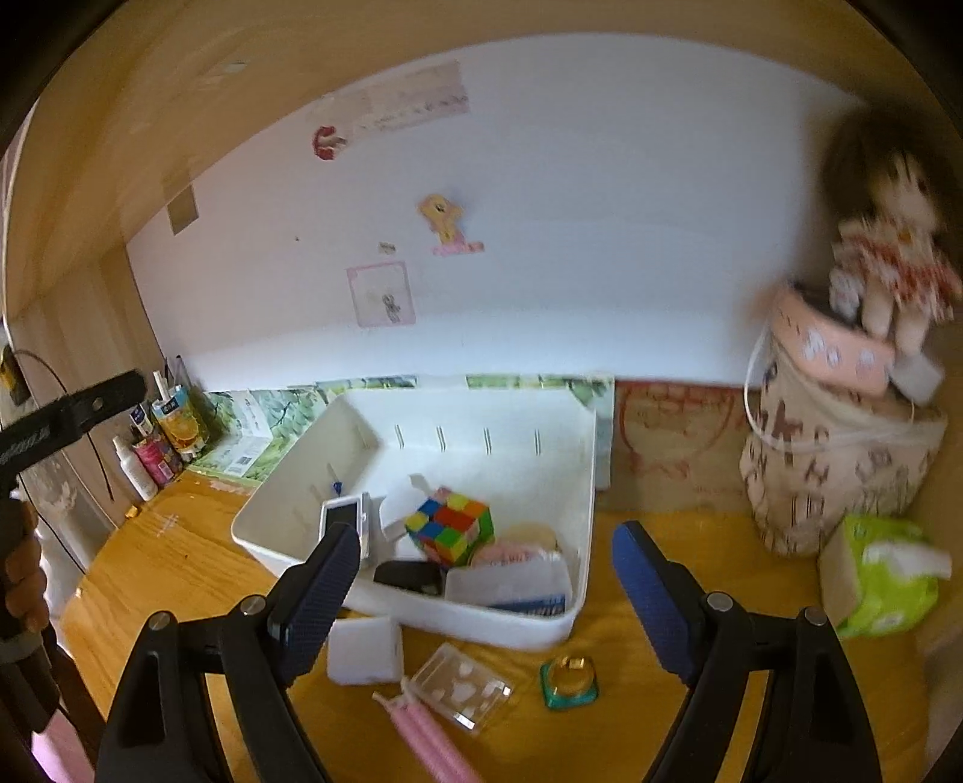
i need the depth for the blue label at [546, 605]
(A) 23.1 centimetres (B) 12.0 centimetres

A

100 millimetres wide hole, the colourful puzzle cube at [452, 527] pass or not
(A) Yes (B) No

A

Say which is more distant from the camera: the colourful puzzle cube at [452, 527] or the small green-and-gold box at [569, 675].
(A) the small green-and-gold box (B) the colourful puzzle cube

B

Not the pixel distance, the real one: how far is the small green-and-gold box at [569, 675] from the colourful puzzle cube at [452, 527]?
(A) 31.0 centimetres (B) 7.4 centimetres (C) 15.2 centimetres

C

